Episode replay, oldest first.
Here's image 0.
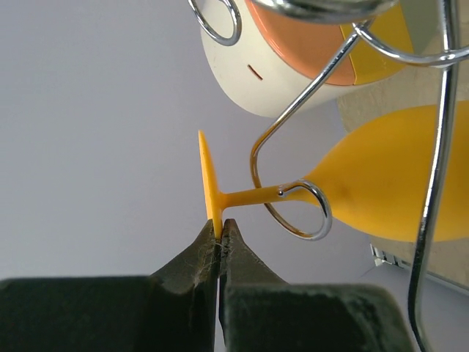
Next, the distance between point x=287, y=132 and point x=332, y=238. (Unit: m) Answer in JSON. {"result_m": 0.254}
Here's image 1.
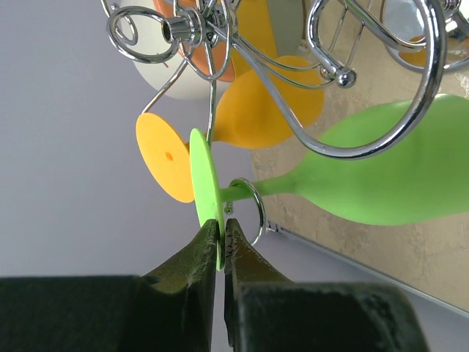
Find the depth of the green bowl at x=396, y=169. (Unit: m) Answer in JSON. {"result_m": 0.138}
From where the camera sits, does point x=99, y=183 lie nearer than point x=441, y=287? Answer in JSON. {"result": false}
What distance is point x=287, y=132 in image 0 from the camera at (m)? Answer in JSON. {"result_m": 0.557}
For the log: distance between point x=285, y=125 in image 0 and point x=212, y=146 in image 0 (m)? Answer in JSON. {"result_m": 0.151}
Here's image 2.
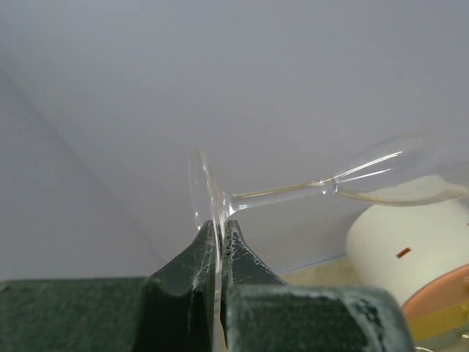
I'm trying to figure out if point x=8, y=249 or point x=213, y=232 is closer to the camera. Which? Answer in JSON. {"result": "point x=213, y=232"}
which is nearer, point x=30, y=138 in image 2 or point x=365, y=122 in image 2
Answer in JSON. {"result": "point x=30, y=138 in image 2"}
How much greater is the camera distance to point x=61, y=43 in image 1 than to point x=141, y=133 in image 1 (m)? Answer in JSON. {"result_m": 0.266}
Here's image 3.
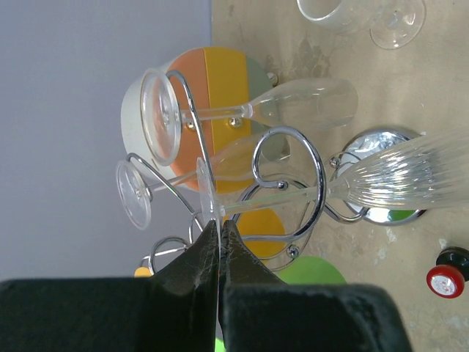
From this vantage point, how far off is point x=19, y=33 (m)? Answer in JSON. {"result_m": 0.469}
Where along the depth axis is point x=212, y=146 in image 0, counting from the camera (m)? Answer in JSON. {"result_m": 0.513}
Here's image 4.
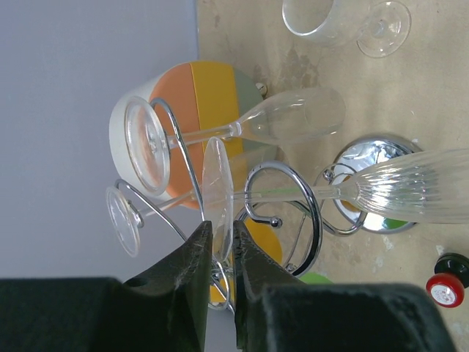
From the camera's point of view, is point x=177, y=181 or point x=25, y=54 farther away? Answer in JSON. {"result": "point x=25, y=54"}
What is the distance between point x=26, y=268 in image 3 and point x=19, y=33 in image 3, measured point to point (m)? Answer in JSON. {"result_m": 0.422}
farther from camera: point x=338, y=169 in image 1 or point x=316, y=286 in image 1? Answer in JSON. {"result": "point x=338, y=169 in image 1"}
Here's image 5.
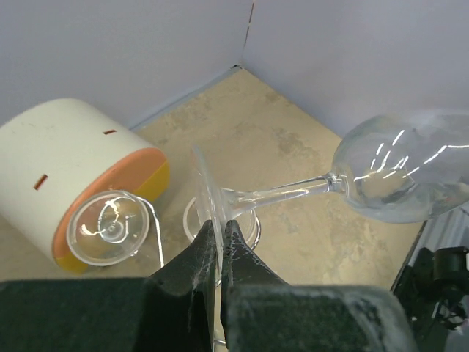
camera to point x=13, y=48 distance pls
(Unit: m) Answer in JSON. {"result_m": 0.430}
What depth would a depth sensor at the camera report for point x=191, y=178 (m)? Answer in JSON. {"result_m": 0.689}
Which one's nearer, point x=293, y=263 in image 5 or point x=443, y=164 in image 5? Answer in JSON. {"result": "point x=443, y=164 in image 5"}
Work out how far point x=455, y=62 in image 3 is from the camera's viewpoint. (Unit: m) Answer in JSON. {"result_m": 0.340}
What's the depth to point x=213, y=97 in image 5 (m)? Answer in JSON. {"result_m": 0.851}
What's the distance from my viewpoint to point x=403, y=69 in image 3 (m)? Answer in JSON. {"result_m": 0.382}
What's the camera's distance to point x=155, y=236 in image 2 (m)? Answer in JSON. {"result_m": 0.661}
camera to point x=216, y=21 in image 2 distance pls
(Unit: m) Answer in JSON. {"result_m": 0.417}
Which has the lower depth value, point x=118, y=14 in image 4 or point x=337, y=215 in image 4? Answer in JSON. {"result": "point x=337, y=215 in image 4"}
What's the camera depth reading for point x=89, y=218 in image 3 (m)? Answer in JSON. {"result_m": 0.596}
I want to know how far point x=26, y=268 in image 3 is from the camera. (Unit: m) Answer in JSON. {"result_m": 0.539}
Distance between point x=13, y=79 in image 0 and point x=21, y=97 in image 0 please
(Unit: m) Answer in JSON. {"result_m": 0.026}
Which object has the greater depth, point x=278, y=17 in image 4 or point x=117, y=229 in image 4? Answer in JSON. {"result": "point x=278, y=17 in image 4"}
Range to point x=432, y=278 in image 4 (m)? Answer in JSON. {"result_m": 0.331}
